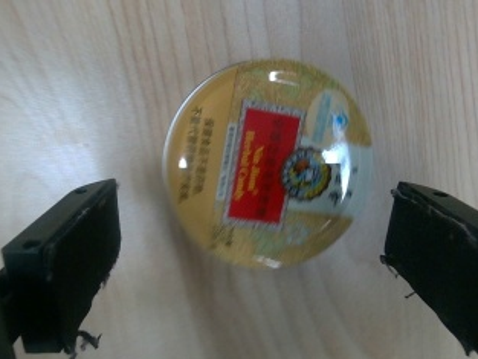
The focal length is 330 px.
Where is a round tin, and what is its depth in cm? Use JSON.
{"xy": [268, 155], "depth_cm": 10.8}
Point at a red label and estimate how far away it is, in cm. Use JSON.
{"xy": [271, 129], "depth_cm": 10.7}
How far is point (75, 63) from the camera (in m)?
0.118
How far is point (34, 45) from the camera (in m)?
0.115
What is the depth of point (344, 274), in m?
0.148
